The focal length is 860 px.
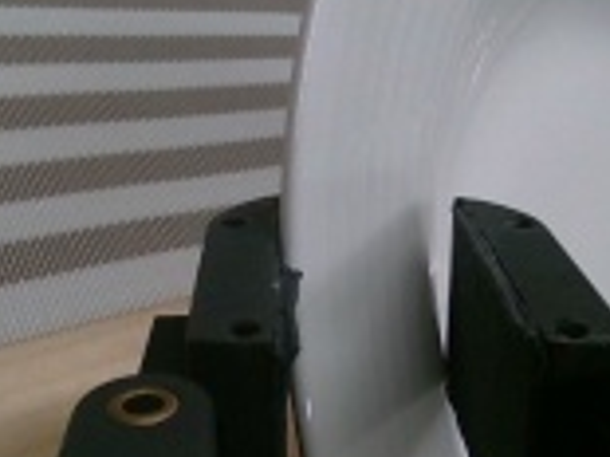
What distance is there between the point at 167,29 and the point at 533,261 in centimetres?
23.0

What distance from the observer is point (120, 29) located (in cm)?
27.9

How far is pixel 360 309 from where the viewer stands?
9.3 centimetres

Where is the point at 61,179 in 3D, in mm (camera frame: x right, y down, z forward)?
(-67, -14, 234)

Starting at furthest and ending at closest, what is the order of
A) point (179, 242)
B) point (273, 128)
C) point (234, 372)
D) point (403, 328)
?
point (273, 128), point (179, 242), point (403, 328), point (234, 372)

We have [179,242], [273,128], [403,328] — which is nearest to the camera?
[403,328]

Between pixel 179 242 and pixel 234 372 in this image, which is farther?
pixel 179 242

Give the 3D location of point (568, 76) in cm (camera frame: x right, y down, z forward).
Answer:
(5.1, -2.9, 16.6)

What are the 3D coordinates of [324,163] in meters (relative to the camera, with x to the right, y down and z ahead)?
(0.002, -0.007, 0.091)

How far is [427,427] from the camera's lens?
9.7 centimetres

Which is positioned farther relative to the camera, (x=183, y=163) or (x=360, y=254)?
(x=183, y=163)

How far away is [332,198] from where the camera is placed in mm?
92

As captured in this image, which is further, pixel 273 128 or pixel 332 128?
pixel 273 128

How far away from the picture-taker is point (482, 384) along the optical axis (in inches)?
3.41

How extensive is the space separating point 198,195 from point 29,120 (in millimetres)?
54

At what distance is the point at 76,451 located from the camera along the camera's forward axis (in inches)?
2.53

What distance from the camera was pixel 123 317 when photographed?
0.730 ft

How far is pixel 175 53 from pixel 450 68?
7.68 inches

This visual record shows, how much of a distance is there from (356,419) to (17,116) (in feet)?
0.579

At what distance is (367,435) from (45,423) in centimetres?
12.6

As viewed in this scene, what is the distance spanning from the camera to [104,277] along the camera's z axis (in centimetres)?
22.5

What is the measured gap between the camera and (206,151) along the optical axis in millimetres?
271
